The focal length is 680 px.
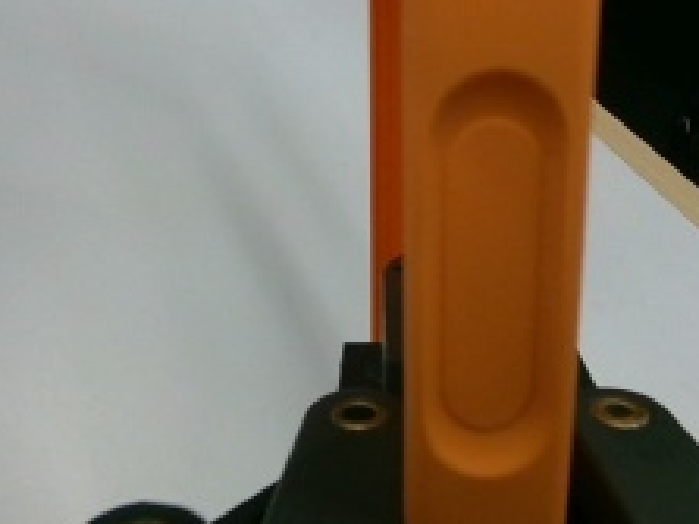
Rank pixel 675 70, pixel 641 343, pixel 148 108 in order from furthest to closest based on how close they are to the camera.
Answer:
pixel 675 70 → pixel 148 108 → pixel 641 343

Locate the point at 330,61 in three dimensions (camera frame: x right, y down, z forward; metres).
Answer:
(-0.012, -0.134, 0.457)

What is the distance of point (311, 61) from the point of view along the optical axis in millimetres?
448

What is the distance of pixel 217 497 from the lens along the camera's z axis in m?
0.21

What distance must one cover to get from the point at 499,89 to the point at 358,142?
0.35m

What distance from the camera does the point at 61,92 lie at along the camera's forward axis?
344mm

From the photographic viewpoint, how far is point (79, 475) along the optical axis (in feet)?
0.68

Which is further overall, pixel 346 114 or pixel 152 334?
pixel 346 114

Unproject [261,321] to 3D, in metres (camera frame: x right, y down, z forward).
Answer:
(-0.034, 0.023, 0.270)

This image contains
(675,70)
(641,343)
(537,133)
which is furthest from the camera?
(675,70)

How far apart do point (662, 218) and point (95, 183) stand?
1.110 feet

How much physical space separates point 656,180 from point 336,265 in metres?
0.33

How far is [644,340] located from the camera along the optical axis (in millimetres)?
330

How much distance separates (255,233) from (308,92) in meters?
0.14

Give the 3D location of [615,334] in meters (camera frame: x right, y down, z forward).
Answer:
(0.131, 0.035, 0.326)

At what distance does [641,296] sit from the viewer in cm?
35.6

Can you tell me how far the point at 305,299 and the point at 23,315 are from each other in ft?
0.34

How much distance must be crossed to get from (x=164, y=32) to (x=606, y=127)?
0.36 m

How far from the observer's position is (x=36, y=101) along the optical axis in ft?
1.09

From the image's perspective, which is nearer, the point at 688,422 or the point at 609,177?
the point at 688,422

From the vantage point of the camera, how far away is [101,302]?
0.26 meters

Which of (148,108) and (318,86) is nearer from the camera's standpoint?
(148,108)

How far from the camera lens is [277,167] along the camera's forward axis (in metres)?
0.35
